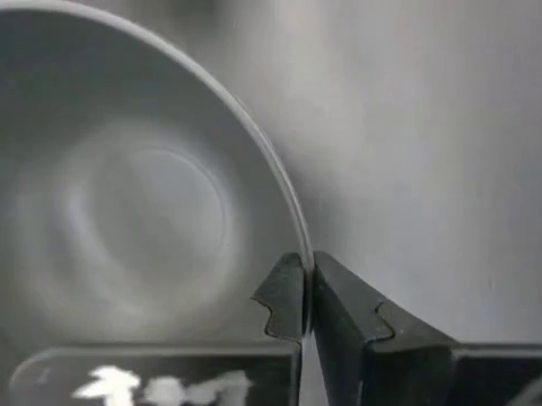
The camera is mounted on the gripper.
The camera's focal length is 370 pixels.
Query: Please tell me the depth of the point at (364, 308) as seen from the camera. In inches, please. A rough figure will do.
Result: 3 inches.
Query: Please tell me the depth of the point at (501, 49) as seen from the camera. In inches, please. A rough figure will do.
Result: 12 inches.
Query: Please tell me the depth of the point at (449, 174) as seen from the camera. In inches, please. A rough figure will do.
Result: 13 inches.
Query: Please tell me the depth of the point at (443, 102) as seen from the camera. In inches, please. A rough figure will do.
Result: 13 inches.
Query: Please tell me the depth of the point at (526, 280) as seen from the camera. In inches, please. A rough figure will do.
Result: 12 inches.
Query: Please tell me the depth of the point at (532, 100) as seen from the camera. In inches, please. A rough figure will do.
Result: 12 inches.
